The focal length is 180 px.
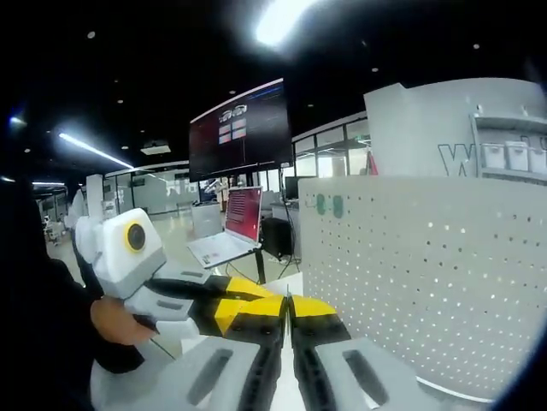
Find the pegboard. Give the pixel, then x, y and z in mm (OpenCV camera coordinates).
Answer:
[426, 283], at (206, 106, 182)

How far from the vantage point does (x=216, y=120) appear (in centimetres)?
72.3

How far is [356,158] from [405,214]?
3.82 metres

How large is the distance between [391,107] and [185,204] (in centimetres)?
565.8

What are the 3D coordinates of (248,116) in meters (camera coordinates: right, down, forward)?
(-0.139, -0.371, 0.636)

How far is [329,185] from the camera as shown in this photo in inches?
13.71

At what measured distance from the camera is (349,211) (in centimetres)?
31.4

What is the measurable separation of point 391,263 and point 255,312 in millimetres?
247

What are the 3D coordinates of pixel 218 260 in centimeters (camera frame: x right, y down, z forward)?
(-24.4, 19.0, 63.0)

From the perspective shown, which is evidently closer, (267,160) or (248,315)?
(248,315)

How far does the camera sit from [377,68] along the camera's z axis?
164.4cm

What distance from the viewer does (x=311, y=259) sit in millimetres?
438

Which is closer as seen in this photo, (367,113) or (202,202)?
(367,113)

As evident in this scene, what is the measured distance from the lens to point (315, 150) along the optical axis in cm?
452.6

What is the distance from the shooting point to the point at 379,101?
2168mm

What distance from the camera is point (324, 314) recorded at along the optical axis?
7.7 centimetres

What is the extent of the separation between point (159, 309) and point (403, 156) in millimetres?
2829

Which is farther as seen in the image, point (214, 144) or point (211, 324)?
point (214, 144)
